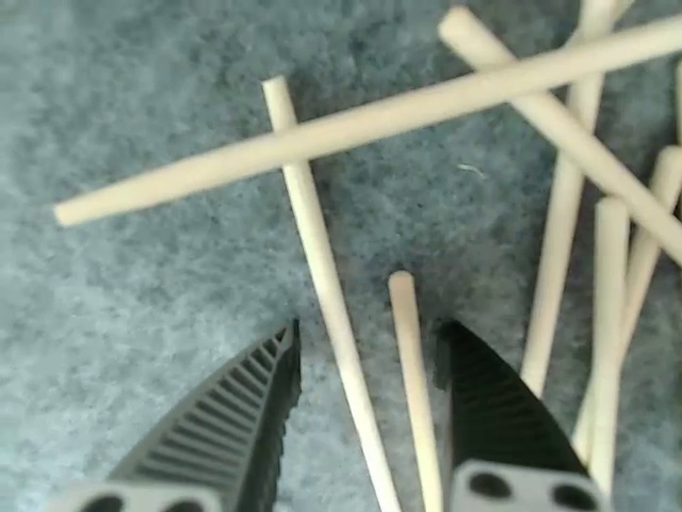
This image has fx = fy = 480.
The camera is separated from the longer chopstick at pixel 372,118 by 9.0 centimetres.
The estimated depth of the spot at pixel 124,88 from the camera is 9.1 centimetres.
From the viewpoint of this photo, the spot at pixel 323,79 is 9.2 centimetres away.
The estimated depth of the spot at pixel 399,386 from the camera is 12.3 centimetres.
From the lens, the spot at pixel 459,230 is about 10.6 centimetres away.
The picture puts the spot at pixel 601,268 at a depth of 10.8 centimetres.
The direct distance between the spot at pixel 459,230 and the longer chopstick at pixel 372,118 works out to 3.3 centimetres.
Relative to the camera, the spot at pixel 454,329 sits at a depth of 11.7 centimetres.
